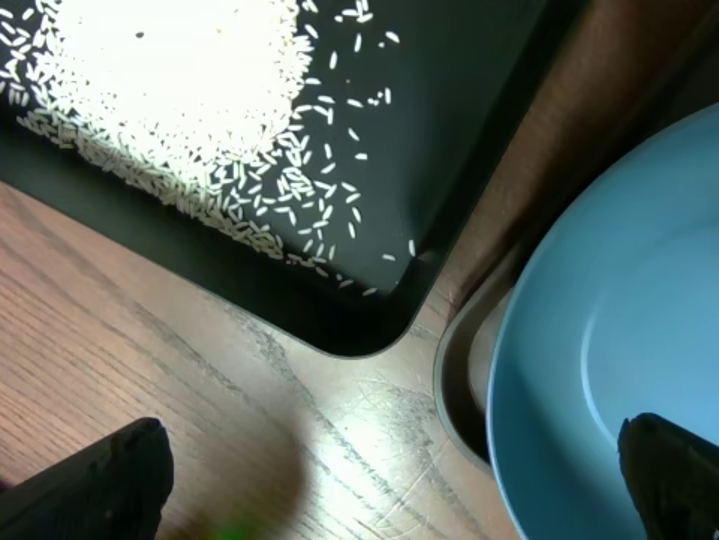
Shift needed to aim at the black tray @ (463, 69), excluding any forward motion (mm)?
28 to the right and 60 up
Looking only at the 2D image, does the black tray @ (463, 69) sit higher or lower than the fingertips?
higher
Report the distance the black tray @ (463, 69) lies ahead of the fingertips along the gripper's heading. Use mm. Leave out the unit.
130
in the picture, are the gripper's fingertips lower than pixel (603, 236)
yes
